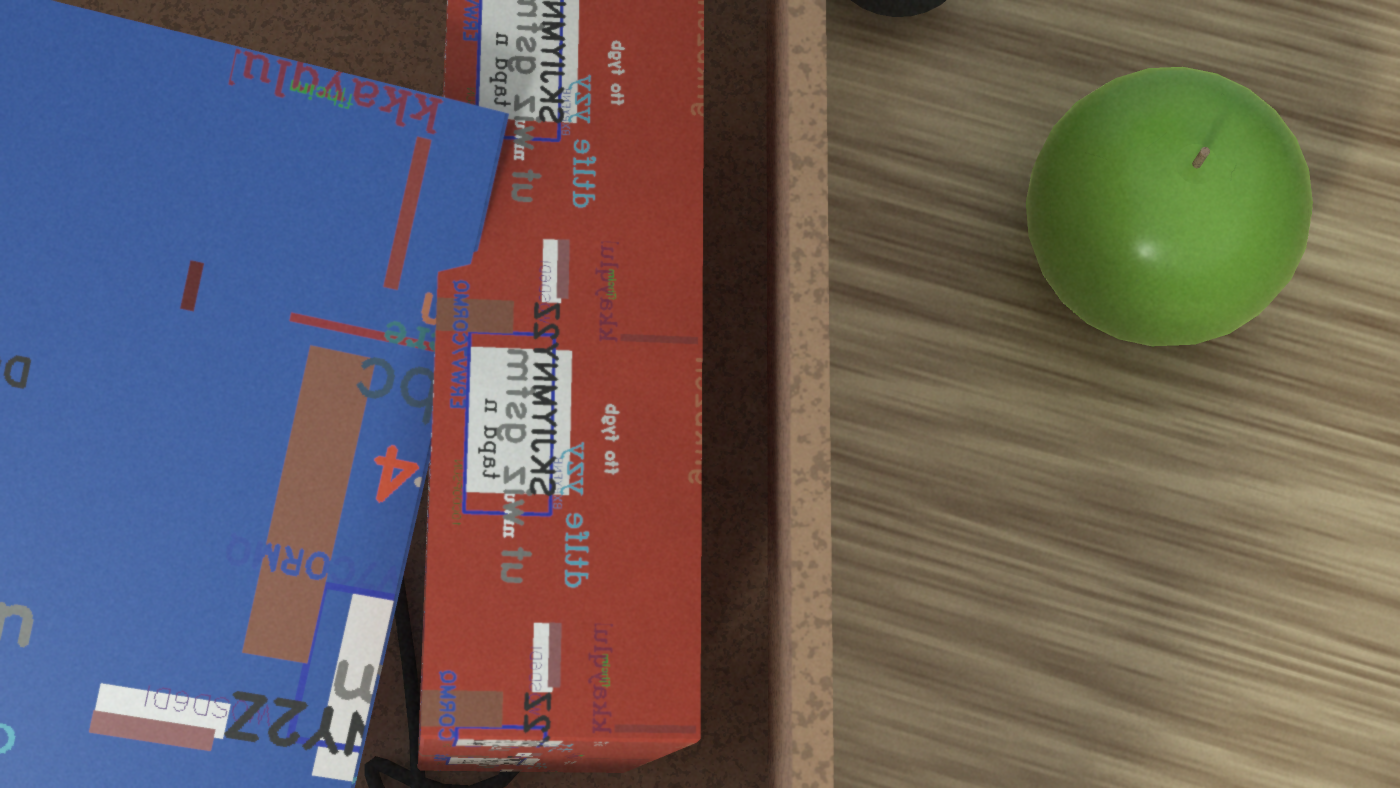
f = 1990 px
Depth to the box at (570, 399), please. 0.45 m.
What's the additional depth of the spot at (1109, 146) compared with the spot at (538, 322)? 0.11 m.
What is the depth value of the spot at (1238, 298)? 0.56 m.
Less than 0.4 m from the camera: is that where the spot at (1110, 124) is? Nope.
Say the depth of the spot at (845, 720). 0.59 m.
Camera distance of the spot at (45, 517)? 0.44 m.
